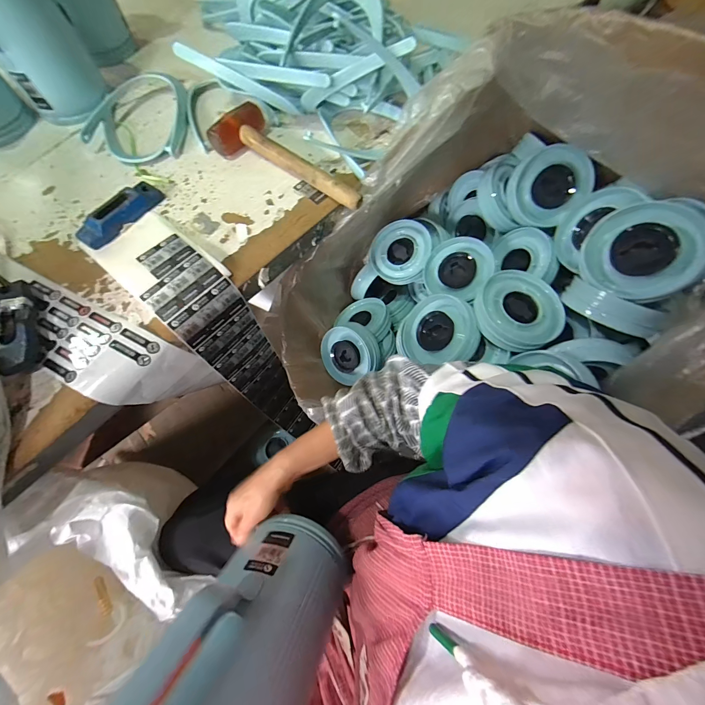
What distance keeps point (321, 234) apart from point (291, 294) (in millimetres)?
139

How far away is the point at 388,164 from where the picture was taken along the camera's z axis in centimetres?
48.9

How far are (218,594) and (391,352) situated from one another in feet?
1.726

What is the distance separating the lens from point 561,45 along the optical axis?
39.4 centimetres

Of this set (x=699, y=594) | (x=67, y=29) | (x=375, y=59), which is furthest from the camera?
(x=67, y=29)

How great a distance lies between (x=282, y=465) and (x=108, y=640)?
0.419 meters

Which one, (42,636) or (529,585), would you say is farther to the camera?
(42,636)

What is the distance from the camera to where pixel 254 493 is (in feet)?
1.212

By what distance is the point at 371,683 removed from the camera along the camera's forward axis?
0.221 meters

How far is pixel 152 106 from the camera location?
0.612m

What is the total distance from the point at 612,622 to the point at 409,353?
485mm

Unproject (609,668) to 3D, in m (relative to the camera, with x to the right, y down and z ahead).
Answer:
(0.100, 0.123, 0.123)

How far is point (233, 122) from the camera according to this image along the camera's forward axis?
0.524 meters

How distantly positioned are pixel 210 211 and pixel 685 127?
0.652 meters

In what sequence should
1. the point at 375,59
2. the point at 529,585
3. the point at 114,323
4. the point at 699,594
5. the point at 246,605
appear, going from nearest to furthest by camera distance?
the point at 699,594 < the point at 529,585 < the point at 246,605 < the point at 114,323 < the point at 375,59

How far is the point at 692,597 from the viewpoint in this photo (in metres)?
0.116

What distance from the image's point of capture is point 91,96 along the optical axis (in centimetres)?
58.9

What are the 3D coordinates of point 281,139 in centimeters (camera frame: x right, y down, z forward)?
(-12.9, -38.6, 57.4)

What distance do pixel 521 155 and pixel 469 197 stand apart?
12.8cm

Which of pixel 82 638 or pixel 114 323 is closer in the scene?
pixel 114 323

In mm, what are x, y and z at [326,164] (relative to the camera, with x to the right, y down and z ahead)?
(-45, -323, 545)

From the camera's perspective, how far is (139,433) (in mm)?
951

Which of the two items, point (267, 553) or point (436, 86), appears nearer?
point (267, 553)
